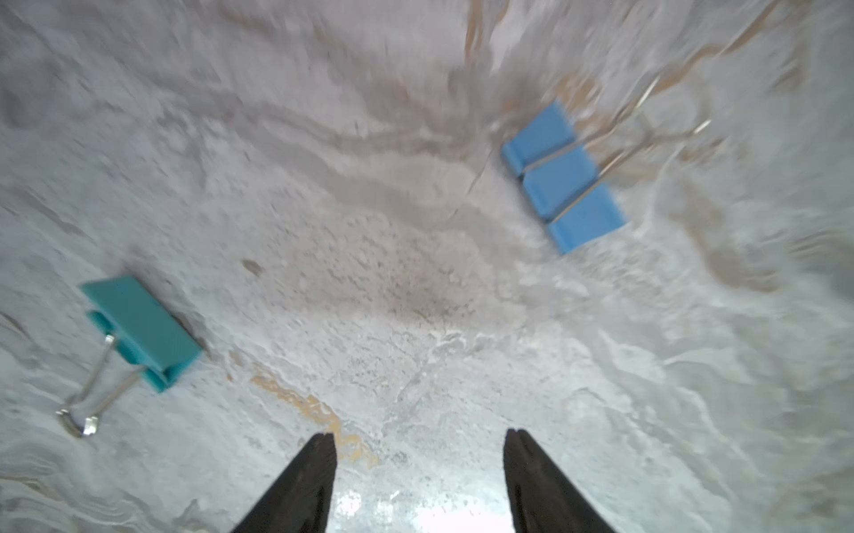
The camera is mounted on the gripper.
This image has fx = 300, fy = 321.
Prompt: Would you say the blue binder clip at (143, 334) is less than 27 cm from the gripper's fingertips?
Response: Yep.

